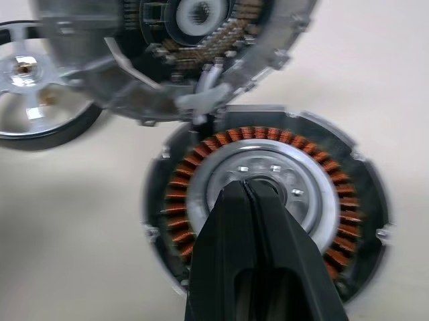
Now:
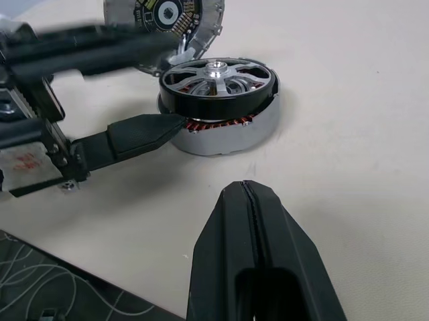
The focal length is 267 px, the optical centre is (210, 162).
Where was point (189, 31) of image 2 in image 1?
[228, 53]
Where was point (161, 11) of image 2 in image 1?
[184, 7]
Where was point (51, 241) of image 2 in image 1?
out of view
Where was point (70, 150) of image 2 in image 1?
out of view
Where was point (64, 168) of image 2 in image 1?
out of view
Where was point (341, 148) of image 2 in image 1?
out of view
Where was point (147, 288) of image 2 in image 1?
out of view
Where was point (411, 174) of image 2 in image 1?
out of view
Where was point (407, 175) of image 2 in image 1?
out of view
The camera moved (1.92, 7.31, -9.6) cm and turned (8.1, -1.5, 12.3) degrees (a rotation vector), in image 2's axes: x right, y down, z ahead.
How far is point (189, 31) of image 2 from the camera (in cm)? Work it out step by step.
In image 1: (228, 53)
Lens distortion: small
With the camera's turn undone = (228, 53) rotated by (-8.1, 1.5, -12.3) degrees = (215, 93)
Parallax in y = 93 - 31 = 62 px
Pixels from centre = 93 - 162 = -69 px
Depth = (focal length * move down - pixels from centre * move ahead) / parallax = (267 * 7.31 - (-69) * (-9.6)) / 62 = (1951.77 - 662.4) / 62 = 1289.37 / 62 = 20.8 cm
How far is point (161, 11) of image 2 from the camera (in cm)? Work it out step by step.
In image 1: (184, 7)
Lens distortion: small
With the camera's turn undone = (184, 7) rotated by (-8.1, 1.5, -12.3) degrees = (166, 62)
Parallax in y = 62 - 11 = 51 px
Pixels from centre = 62 - 162 = -100 px
Depth = (focal length * move down - pixels from centre * move ahead) / parallax = (267 * 7.31 - (-100) * (-9.6)) / 51 = (1951.77 - 960) / 51 = 991.77 / 51 = 19.4 cm
